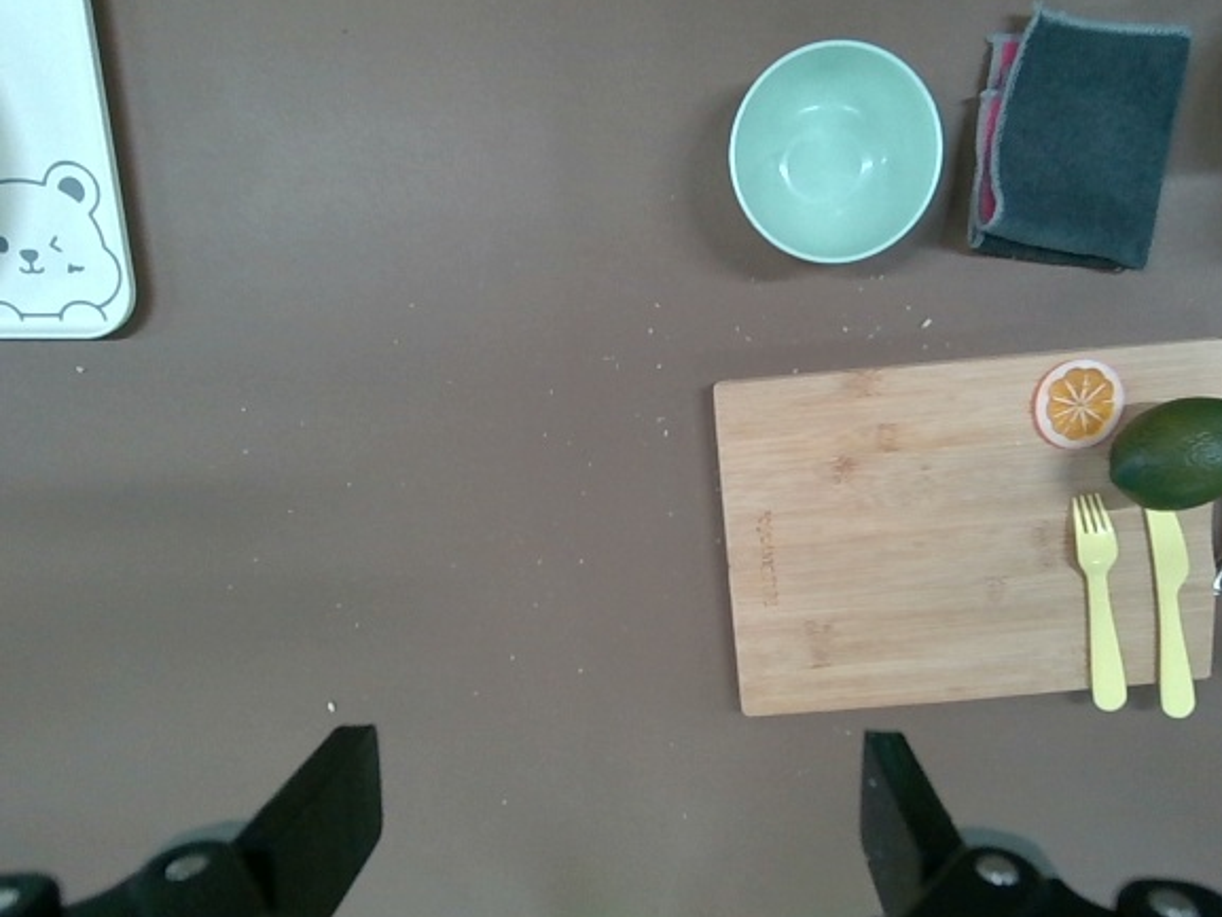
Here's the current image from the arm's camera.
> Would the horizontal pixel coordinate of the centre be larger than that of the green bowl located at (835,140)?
no
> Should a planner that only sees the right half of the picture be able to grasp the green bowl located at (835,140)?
yes
